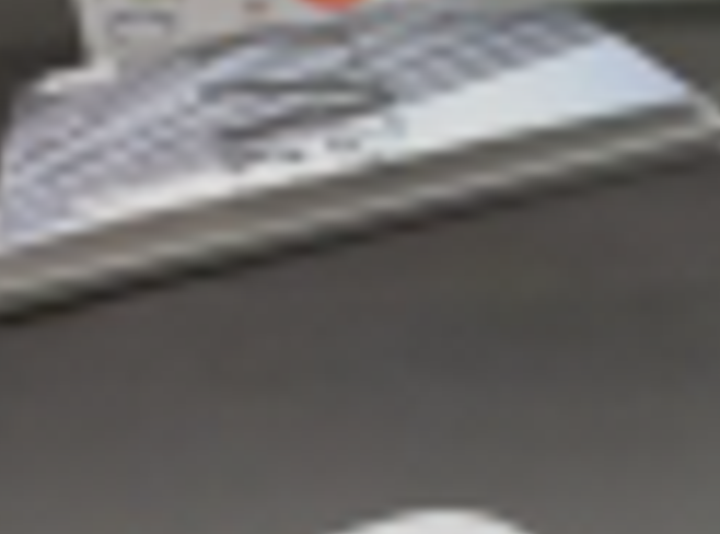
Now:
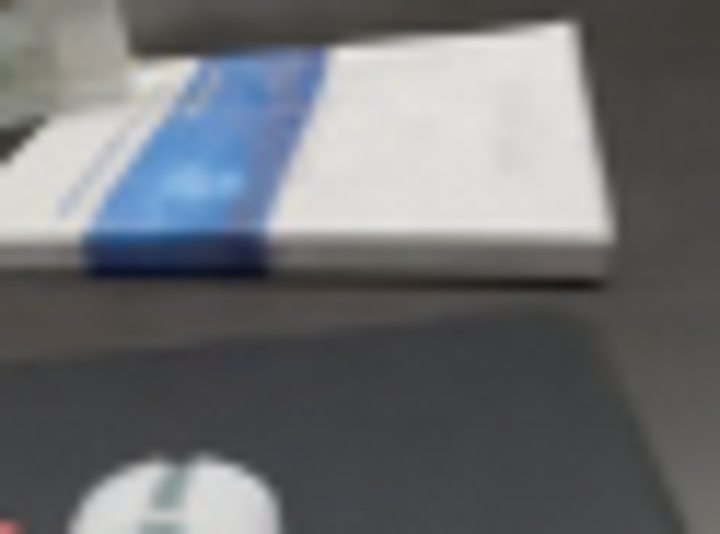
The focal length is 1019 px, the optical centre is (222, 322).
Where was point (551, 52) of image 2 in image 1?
out of view
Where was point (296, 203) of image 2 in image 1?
out of view
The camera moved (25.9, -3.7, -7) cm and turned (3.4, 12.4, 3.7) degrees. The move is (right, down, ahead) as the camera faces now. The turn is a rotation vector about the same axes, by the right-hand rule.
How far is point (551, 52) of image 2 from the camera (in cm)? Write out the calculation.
Match in image 1: out of view, so can't triangulate
Estimated depth: about 53.8 cm
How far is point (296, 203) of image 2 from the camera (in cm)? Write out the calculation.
Match in image 1: out of view, so can't triangulate
Estimated depth: about 44.1 cm
